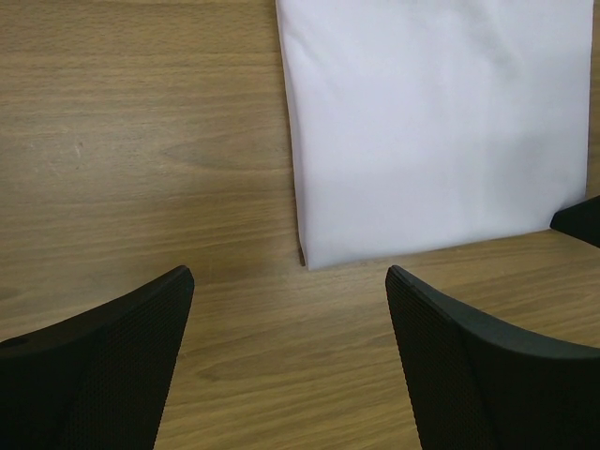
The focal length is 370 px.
From where this photo was taken, how far away is point x=86, y=203? Answer: approximately 19.8 cm
Estimate how far from the lens point x=27, y=157 is. Answer: approximately 18.8 cm
How far is point x=561, y=415 from me, looking through this camera? Answer: approximately 5.5 cm
point x=379, y=153 vs point x=567, y=270, which is further away Answer: point x=567, y=270
Camera-to-point x=18, y=60 range? Answer: approximately 18.1 cm
How much distance separates the camera from point x=181, y=233? Answer: approximately 21.4 cm
